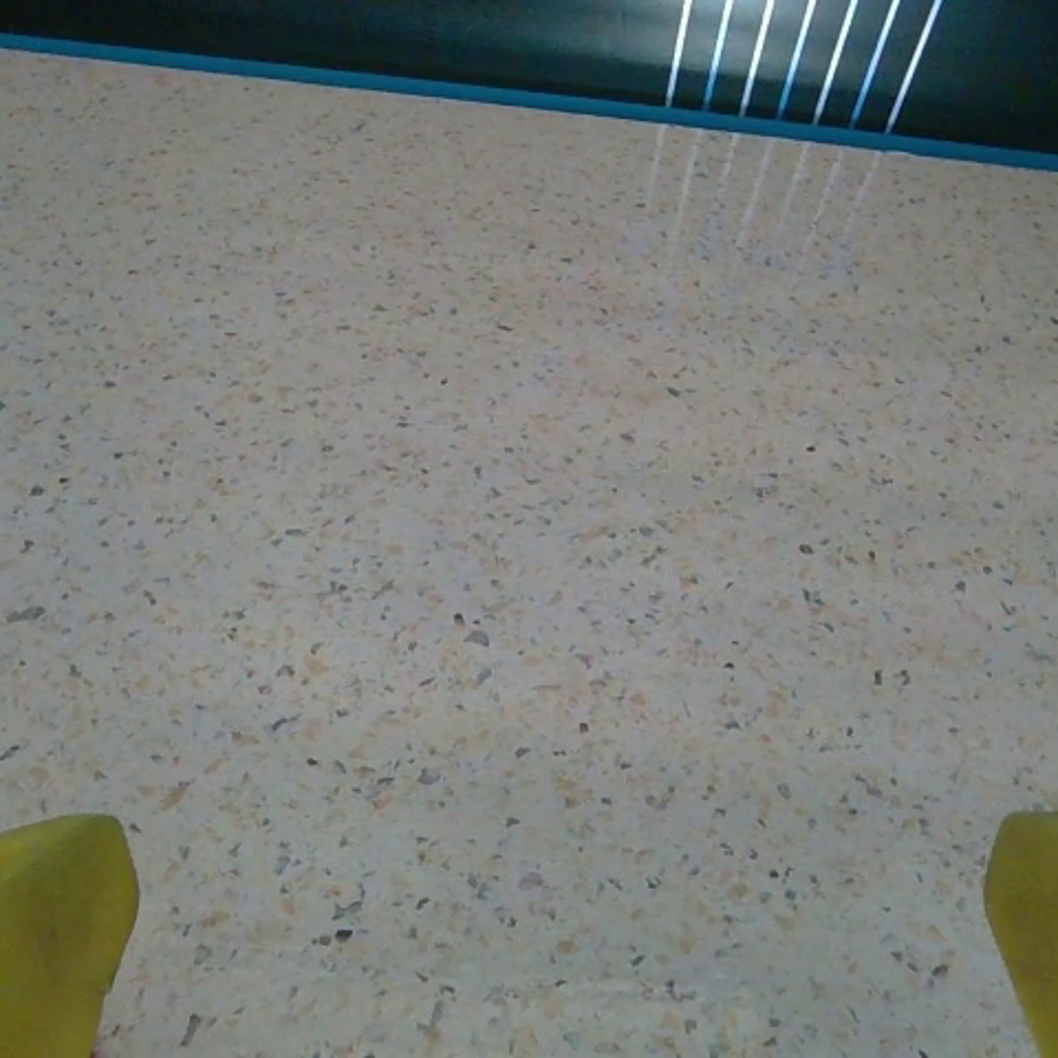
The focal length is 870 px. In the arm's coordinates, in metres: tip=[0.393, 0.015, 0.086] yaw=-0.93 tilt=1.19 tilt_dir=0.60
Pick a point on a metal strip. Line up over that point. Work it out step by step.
Metal strip: at (918, 56)
Going straight down, the gripper lands at: (510, 1025)
Gap right in the image ≈ 0.177 m
Gap up in the image ≈ 0.396 m
Image right, in the arm's axes = (cos(yaw), sin(yaw)) = (cos(-0.93), sin(-0.93)) = (0.598, -0.802)
Image up, in the arm's axes = (-sin(yaw), cos(yaw)) = (0.802, 0.598)
Move = gap right * image right + gap up * image up = 0.177 * (0.598, -0.802) + 0.396 * (0.802, 0.598) = (0.423, 0.095) m
New position = tip + move = (0.393, 0.015) + (0.423, 0.095) = (0.816, 0.110) m
Length of the move = sqrt(0.423^2 + 0.095^2) = 0.434 m
Already lined up (within 0.02 m)? 0.434 >= 0.02, so no
